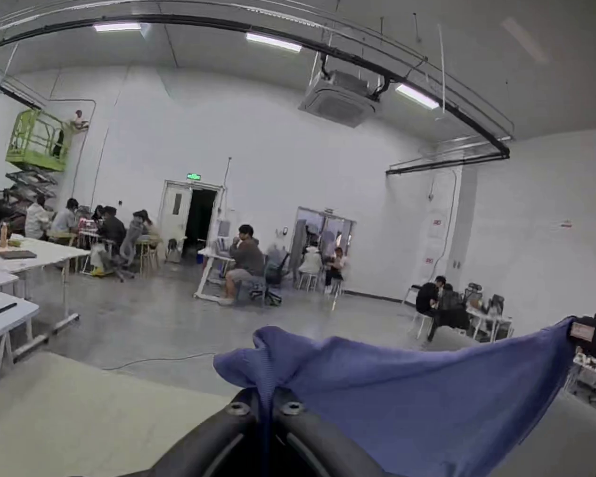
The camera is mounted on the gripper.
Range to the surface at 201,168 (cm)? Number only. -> 635.8
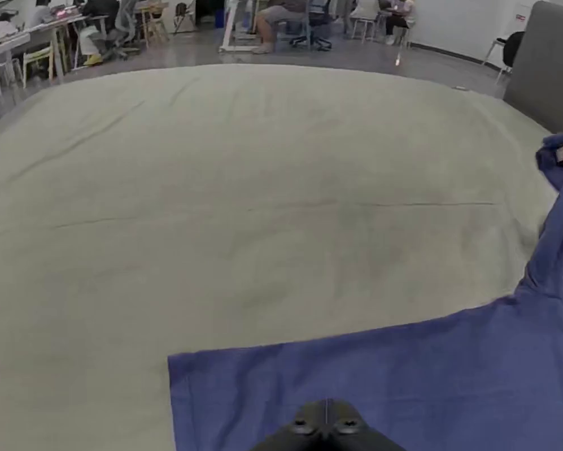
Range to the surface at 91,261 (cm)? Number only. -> 33.9
